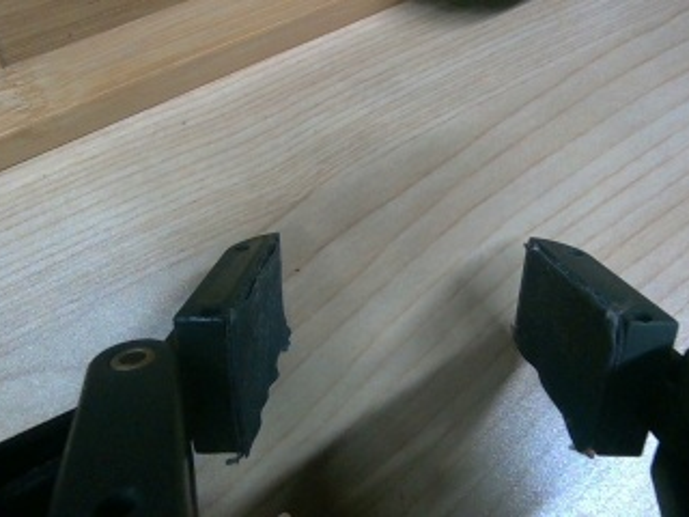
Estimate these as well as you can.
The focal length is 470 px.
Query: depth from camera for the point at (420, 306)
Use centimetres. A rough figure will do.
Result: 11
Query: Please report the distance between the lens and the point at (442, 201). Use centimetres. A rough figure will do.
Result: 12
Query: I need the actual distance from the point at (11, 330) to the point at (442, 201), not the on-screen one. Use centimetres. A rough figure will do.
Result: 11
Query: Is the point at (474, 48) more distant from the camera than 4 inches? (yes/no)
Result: yes
